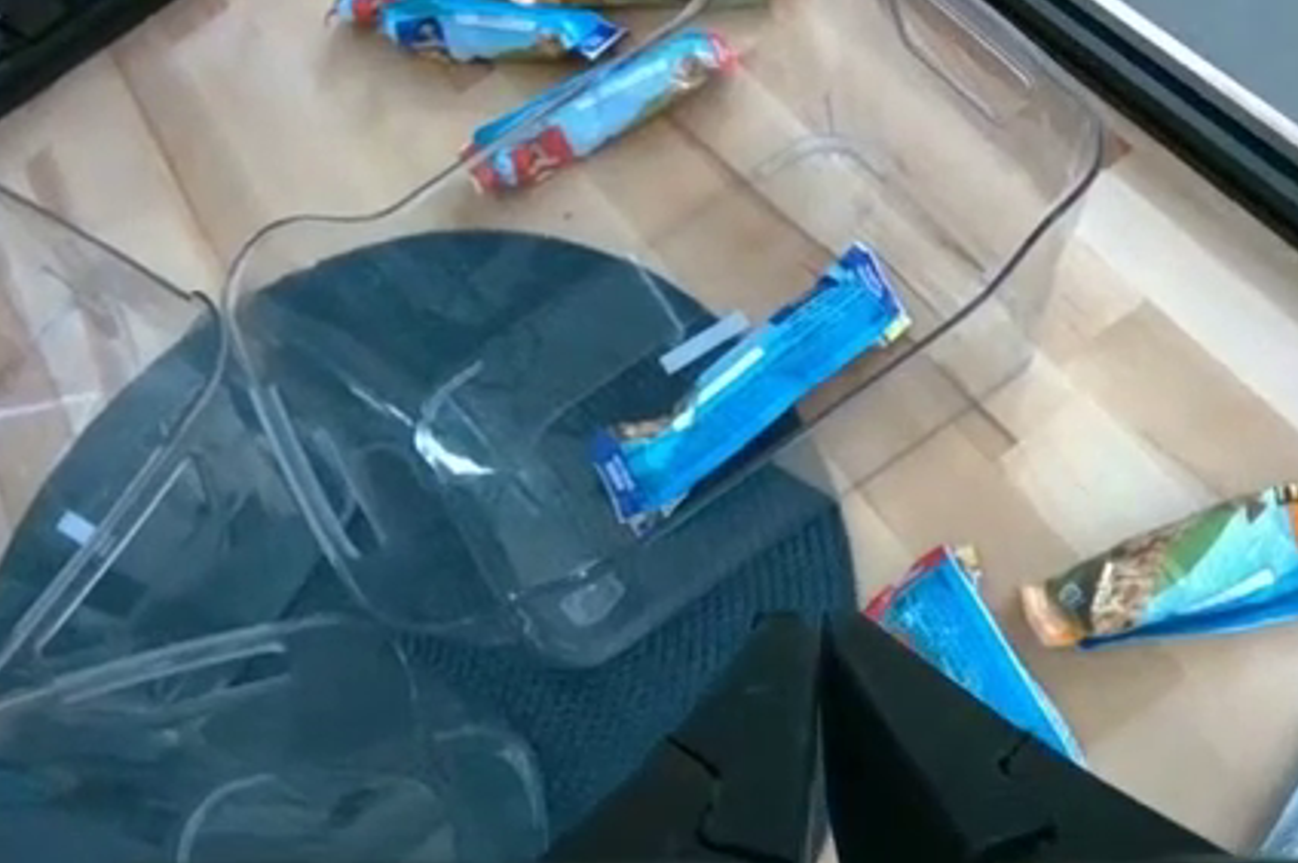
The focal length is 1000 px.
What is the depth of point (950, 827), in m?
0.07
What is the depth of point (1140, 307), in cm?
37.0
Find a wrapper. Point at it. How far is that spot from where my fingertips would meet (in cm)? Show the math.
Where the fingertips would meet: at (835, 666), depth: about 10.9 cm
Wrapper: at (1278, 555), depth: about 31.1 cm
Forward = object depth - fingertip depth = 31.1 - 10.9 = 20.2 cm
Right of the fingertips: about 15.9 cm
Down from the fingertips: about 0.0 cm
Straight-line distance = sqrt(forward^2 + right^2 + down^2) = sqrt(20.2^2 + 15.9^2 + 0.0^2) = 25.7 cm
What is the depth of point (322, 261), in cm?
46.6
